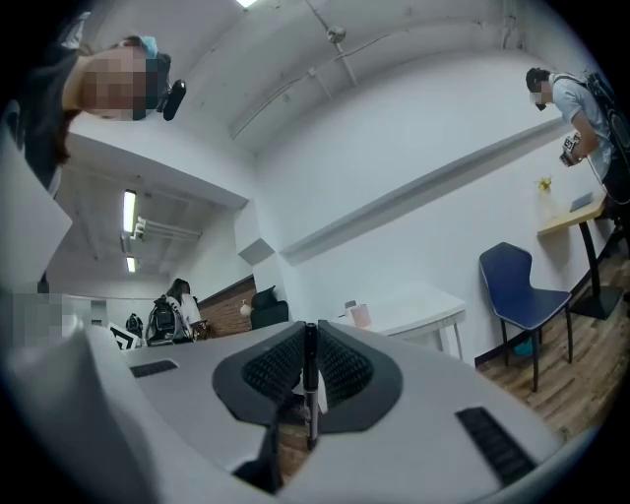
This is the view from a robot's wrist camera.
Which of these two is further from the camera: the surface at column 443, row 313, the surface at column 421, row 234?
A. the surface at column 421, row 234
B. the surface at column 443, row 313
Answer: A
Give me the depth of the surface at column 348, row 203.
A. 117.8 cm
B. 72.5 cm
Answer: A
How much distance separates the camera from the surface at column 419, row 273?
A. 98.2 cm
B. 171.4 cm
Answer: A
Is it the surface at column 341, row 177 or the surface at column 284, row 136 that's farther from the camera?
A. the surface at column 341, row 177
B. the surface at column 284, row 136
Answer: B
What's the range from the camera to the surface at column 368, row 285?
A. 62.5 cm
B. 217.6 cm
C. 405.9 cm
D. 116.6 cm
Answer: D
